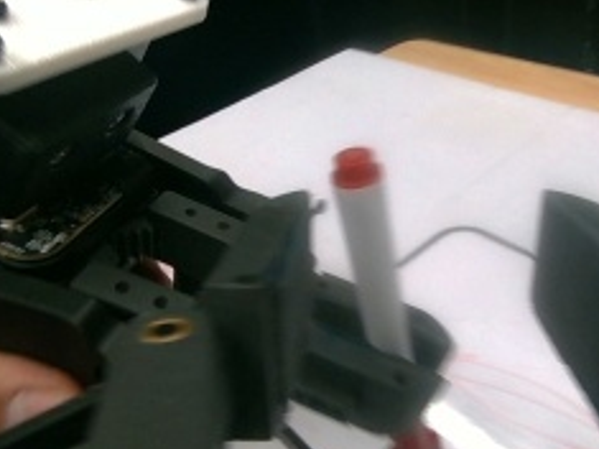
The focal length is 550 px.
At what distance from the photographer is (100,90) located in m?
0.139

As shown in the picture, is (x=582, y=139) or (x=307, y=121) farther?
(x=307, y=121)

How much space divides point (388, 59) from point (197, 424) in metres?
0.550

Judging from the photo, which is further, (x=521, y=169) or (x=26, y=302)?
(x=521, y=169)

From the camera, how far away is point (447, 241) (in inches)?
12.50

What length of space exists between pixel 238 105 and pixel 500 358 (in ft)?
1.245

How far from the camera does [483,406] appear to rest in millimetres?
226

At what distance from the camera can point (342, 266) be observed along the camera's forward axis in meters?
0.324

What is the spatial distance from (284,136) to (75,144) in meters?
0.345

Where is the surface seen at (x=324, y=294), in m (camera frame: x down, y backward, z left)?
(0.020, -0.160, -0.008)

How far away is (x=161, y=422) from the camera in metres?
0.056

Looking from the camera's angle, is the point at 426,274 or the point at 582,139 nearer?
the point at 426,274

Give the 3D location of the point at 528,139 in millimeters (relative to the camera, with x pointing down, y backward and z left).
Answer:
(-64, -392, -171)

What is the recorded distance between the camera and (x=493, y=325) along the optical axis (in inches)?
10.21

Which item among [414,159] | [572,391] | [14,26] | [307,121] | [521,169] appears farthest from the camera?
[307,121]

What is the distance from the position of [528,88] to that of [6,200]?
0.459 m

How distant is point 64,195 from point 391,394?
0.328 ft

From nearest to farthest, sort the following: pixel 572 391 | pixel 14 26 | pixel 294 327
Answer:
pixel 294 327 < pixel 14 26 < pixel 572 391

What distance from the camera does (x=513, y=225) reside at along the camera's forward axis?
12.56 inches

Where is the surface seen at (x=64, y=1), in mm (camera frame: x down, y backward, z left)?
(-48, -126, 49)

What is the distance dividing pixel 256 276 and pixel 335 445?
0.179 meters

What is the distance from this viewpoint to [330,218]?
0.366 meters

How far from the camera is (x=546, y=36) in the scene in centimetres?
155.7
